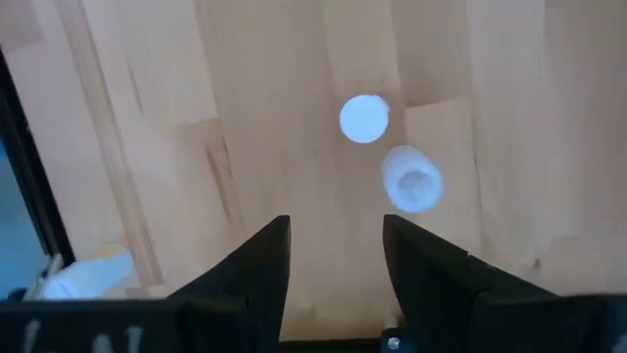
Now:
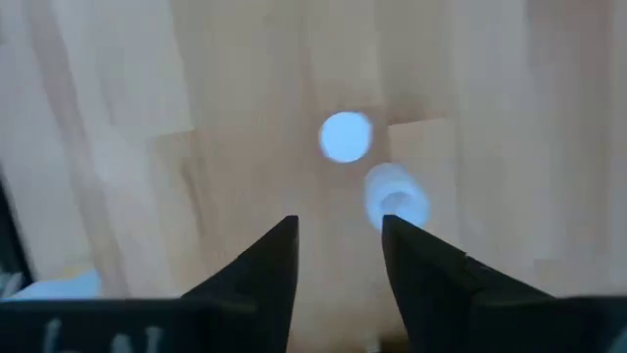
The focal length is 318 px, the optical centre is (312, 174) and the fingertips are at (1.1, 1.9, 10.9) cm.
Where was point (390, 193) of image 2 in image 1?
[407, 173]
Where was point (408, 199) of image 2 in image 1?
[425, 179]
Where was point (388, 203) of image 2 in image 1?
[405, 183]
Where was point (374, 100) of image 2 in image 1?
[391, 83]
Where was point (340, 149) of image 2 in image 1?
[358, 131]
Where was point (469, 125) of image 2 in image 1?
[486, 106]
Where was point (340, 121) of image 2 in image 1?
[358, 104]
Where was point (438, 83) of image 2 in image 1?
[454, 66]
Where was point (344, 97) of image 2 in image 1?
[361, 81]
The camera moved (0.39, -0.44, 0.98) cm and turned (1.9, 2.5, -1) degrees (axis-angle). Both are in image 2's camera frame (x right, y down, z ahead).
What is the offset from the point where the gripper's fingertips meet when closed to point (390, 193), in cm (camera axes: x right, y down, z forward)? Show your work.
In image 1: (407, 173)
Lens distortion: small
Without the rotation = (407, 173) rotated by (-1.9, -2.5, 1) degrees = (392, 185)
Parallax in y = 185 − 193 = -8 px, too small to triangulate
Estimated depth ≈ 16.8 cm
Right of the camera = (x − centre x) × depth ÷ focal length = (390 − 312) × 16.8 ÷ 318 = 4.1 cm
Down from the camera = (y − centre y) × depth ÷ focal length = (193 − 174) × 16.8 ÷ 318 = 1.0 cm
From the fingertips = (right, down, depth) − fingertips = (4.1, 1.0, 16.8) − (1.1, 1.9, 10.9) = (3.0, -0.9, 5.9) cm
If I closed now, would that point be between the fingertips? no
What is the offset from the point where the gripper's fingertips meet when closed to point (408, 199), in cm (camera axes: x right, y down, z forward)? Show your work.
In image 1: (425, 179)
Lens distortion: small
Without the rotation = (425, 179) rotated by (-1.9, -2.5, 1) degrees = (410, 191)
Parallax in y = 191 − 199 = -8 px, too small to triangulate
Estimated depth ≈ 16.7 cm
Right of the camera = (x − centre x) × depth ÷ focal length = (408 − 312) × 16.7 ÷ 318 = 5.0 cm
Down from the camera = (y − centre y) × depth ÷ focal length = (199 − 174) × 16.7 ÷ 318 = 1.3 cm
From the fingertips = (right, down, depth) − fingertips = (5.0, 1.3, 16.7) − (1.1, 1.9, 10.9) = (3.9, -0.6, 5.8) cm
If I closed now, would that point be between the fingertips? no
